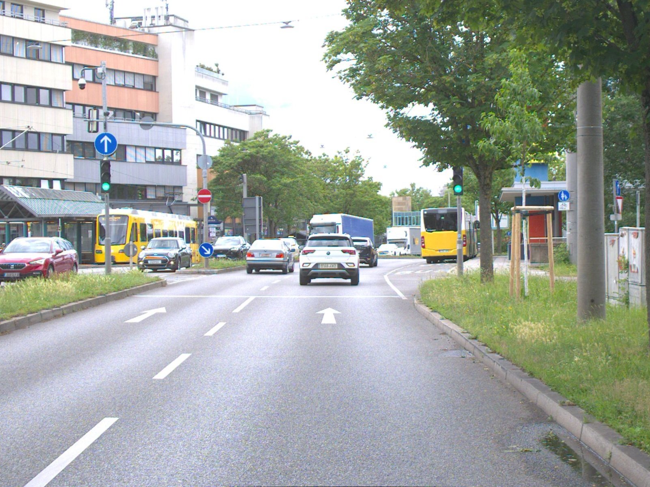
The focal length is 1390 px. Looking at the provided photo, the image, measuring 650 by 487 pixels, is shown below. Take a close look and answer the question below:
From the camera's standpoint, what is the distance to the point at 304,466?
905cm

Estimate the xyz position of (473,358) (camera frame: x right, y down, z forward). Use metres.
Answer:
(1.76, 1.36, 16.44)

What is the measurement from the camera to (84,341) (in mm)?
19149

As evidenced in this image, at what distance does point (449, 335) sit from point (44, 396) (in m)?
8.55

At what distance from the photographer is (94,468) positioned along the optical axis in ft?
29.1

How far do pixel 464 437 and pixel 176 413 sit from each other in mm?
2585

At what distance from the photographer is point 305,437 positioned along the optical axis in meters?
10.2

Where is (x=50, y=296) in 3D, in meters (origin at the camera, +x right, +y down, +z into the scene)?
(-4.93, 0.95, 25.00)

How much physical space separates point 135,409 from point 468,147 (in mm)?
19548

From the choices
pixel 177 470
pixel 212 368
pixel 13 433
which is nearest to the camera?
pixel 177 470

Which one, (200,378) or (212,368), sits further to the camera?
(212,368)

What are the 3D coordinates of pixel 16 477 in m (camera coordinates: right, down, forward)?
(-1.89, 1.43, 8.57)

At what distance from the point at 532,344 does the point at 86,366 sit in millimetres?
4963

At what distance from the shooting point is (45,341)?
18787 mm

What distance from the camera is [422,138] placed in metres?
30.2

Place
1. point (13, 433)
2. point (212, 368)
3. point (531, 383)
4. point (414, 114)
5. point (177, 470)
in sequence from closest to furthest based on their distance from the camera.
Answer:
1. point (177, 470)
2. point (13, 433)
3. point (531, 383)
4. point (212, 368)
5. point (414, 114)

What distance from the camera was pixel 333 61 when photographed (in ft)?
96.0

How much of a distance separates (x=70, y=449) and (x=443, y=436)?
8.86 feet

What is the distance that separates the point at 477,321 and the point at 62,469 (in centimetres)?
1158

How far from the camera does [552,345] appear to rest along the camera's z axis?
1521 cm

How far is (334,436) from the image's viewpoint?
1030cm

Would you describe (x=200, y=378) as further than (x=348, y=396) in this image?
Yes
